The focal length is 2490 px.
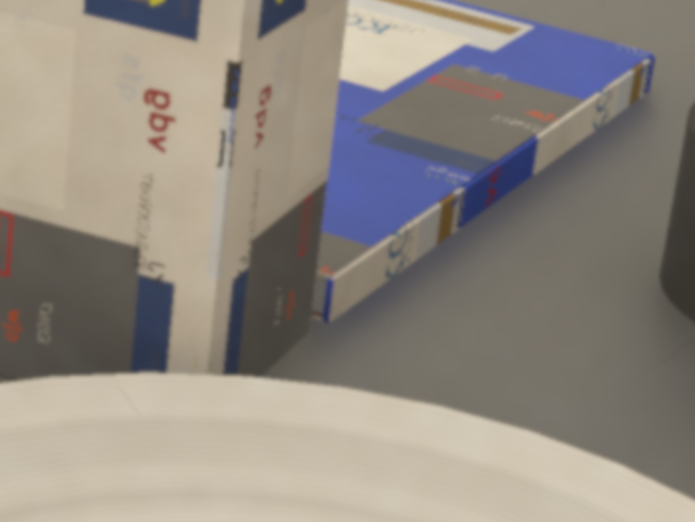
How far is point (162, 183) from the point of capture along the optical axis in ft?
1.84

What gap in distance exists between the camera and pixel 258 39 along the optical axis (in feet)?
1.81

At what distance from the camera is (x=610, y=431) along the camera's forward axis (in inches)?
23.87

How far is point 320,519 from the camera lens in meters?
0.54

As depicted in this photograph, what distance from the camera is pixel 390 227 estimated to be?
67.4 cm
